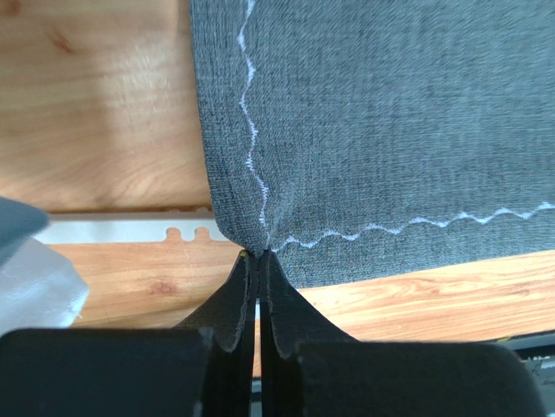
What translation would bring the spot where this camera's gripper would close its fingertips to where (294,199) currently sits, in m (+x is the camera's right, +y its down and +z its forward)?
(0.015, -0.024, 0.025)

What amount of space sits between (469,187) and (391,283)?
0.09 m

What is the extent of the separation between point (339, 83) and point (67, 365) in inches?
6.02

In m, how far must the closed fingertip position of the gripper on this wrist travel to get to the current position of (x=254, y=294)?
0.05

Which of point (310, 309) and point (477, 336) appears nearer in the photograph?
point (310, 309)

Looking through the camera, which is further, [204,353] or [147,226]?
[147,226]

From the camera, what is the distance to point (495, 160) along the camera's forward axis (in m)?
0.19

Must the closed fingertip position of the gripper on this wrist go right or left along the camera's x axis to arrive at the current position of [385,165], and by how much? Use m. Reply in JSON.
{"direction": "right", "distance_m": 0.059}

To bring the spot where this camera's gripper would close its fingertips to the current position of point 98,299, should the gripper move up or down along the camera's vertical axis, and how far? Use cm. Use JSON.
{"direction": "down", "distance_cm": 3.5}

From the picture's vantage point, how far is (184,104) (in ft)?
0.54

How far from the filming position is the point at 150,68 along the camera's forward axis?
0.499 feet

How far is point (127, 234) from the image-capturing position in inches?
7.78

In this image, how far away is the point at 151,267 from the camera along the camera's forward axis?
216 mm

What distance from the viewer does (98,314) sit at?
0.23 m

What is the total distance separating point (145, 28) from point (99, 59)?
2.3 cm

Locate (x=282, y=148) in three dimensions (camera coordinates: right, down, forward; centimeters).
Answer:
(0.2, -2.6, 16.6)

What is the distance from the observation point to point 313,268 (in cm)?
18.4

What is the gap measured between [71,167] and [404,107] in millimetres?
156

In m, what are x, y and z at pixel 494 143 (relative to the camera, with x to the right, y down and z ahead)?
(0.106, -0.032, 0.189)

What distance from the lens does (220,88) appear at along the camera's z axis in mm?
151

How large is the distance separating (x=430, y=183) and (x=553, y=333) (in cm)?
24.6

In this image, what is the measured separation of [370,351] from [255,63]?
5.45 inches

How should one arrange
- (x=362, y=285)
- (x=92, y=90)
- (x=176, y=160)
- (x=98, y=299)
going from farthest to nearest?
1. (x=362, y=285)
2. (x=98, y=299)
3. (x=176, y=160)
4. (x=92, y=90)

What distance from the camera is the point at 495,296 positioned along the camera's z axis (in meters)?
0.28

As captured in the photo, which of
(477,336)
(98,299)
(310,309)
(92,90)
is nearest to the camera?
(310,309)

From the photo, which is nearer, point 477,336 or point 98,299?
point 98,299

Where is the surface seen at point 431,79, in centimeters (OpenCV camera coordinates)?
(6.8, -5.7, 16.9)
